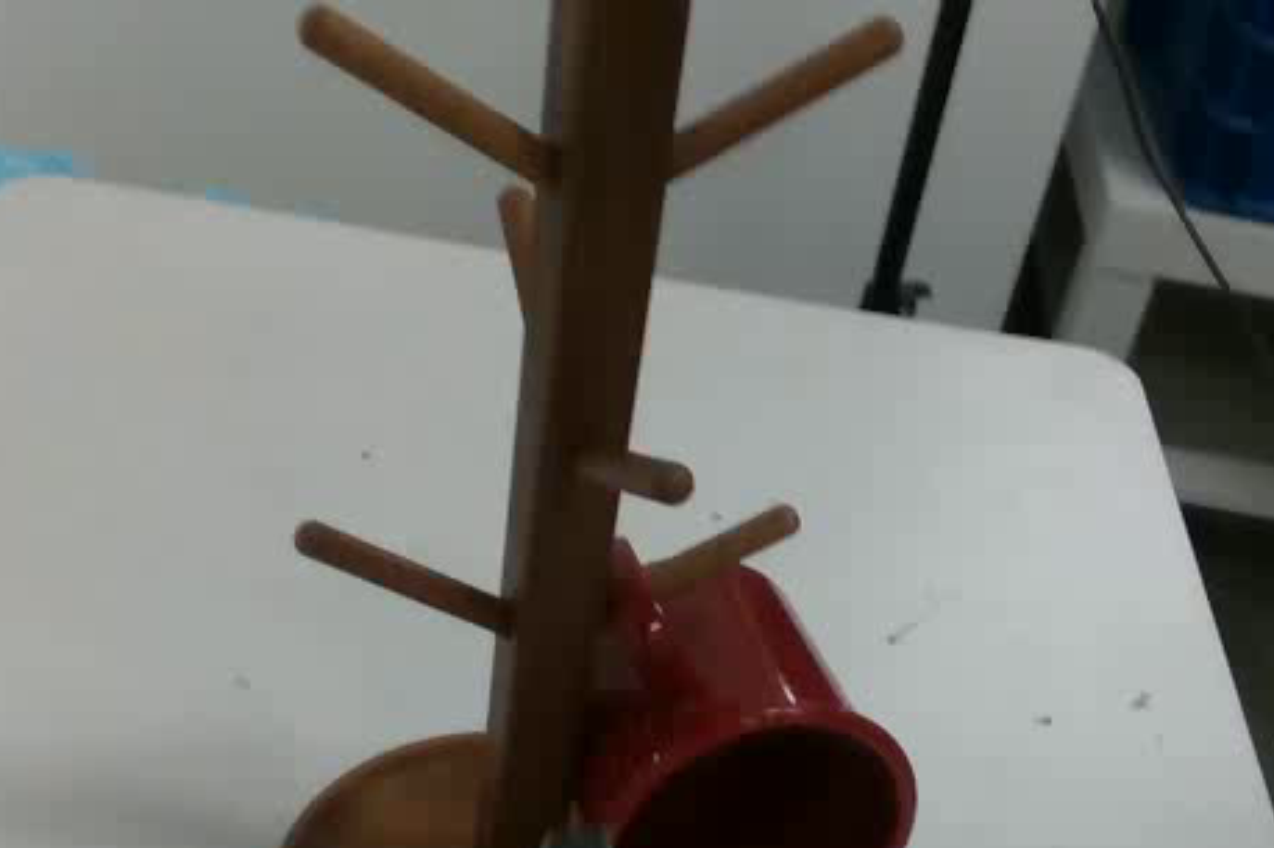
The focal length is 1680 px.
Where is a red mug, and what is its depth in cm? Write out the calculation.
Location: (755, 804)
Edges: (591, 747), (913, 793)
Size in pixels = sqrt((913 - 591)^2 + (793 - 747)^2) = 325 px
Actual size ≈ 9.4 cm
Depth = focal length * actual size / size in pixels = 1680 * 9.4 / 325 = 48.6 cm
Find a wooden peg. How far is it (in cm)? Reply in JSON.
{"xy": [791, 90], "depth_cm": 36.7}
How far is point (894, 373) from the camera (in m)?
0.843
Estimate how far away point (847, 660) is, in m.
0.674
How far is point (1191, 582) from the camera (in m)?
0.755
